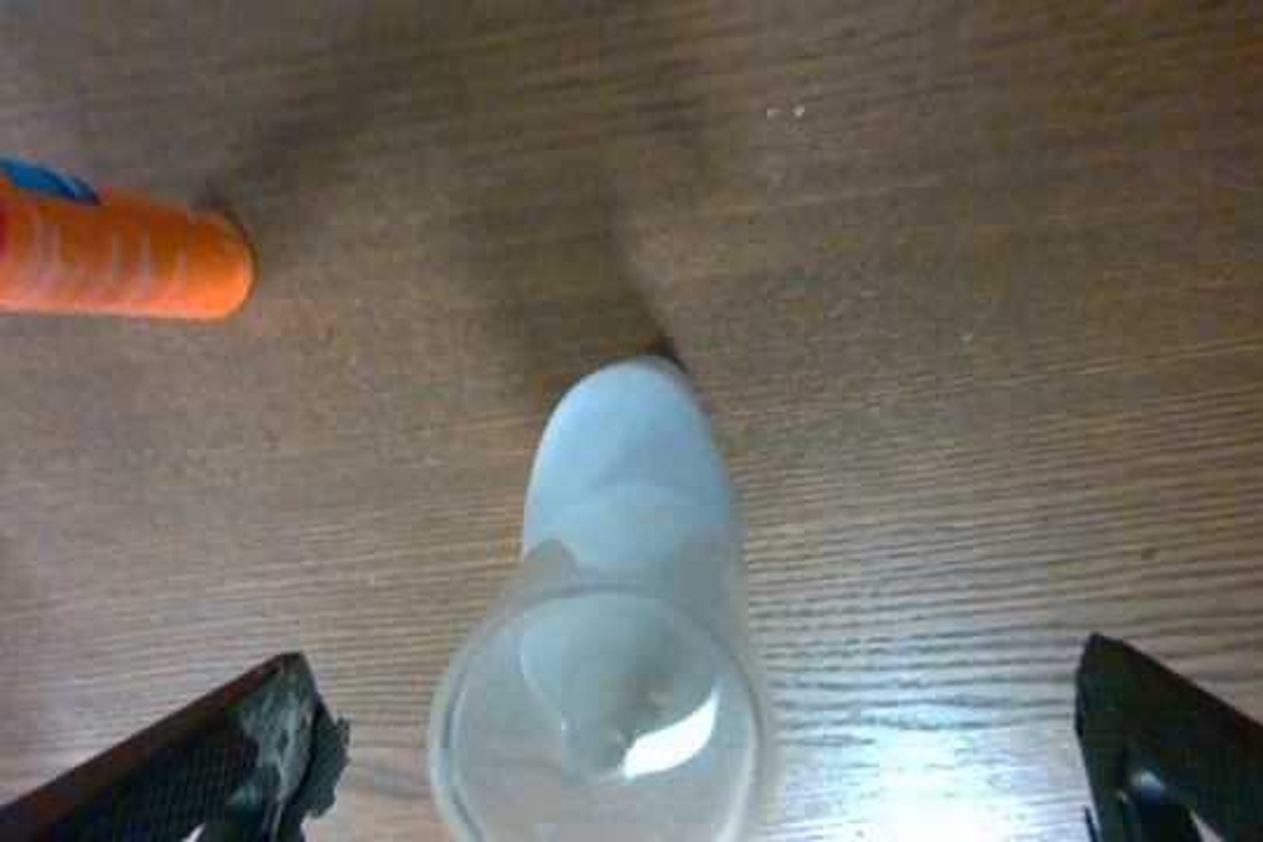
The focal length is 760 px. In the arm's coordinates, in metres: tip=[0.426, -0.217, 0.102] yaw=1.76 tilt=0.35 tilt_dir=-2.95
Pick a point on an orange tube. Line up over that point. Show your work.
Orange tube: at (47, 244)
Going straight down, the gripper lands at: (669, 517)
Gap right in the image: about -0.110 m
Gap up in the image: about 0.062 m
Image right, in the arm's axes = (cos(yaw), sin(yaw)) = (cos(1.76), sin(1.76)) = (-0.188, 0.982)
Image up, in the arm's axes = (-sin(yaw), cos(yaw)) = (-0.982, -0.188)
Move = gap right * image right + gap up * image up = -0.110 * (-0.188, 0.982) + 0.062 * (-0.982, -0.188) = (-0.040, -0.120) m
Goal = tip + move = (0.426, -0.217) + (-0.040, -0.120) = (0.386, -0.337) m
Distance to move = sqrt((-0.040)^2 + (-0.120)^2) = 0.126 m
Lined up to begin with (within 0.02 m)? 0.126 >= 0.02, so no
